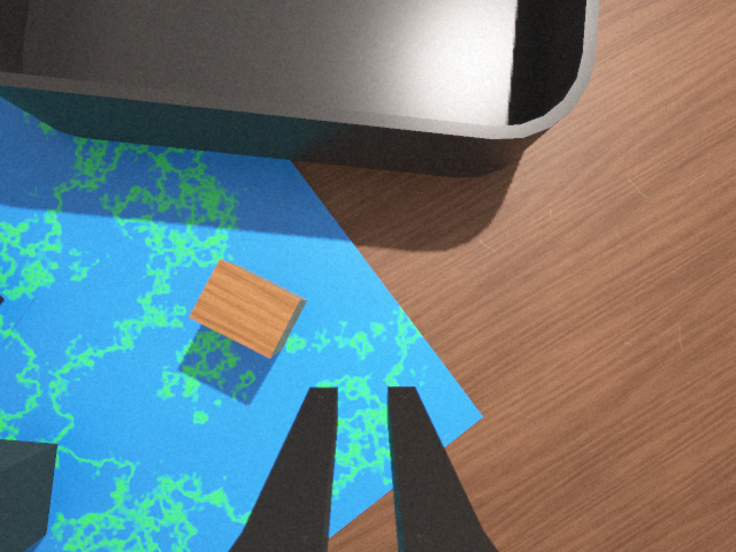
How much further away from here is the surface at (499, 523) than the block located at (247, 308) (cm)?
My estimate is 4.6 centimeters.
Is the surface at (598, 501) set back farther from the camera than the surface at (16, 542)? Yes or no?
yes
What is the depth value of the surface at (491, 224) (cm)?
It's about 28.3 centimeters away.
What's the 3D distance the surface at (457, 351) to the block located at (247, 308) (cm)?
They're about 11.9 centimeters apart.
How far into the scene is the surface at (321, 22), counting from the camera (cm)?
It's about 27.9 centimeters away.
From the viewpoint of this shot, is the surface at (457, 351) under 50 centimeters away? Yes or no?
yes
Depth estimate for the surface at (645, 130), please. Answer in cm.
Estimated at 29.0 centimeters.
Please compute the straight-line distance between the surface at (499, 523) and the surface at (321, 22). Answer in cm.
It's about 29.4 centimeters.
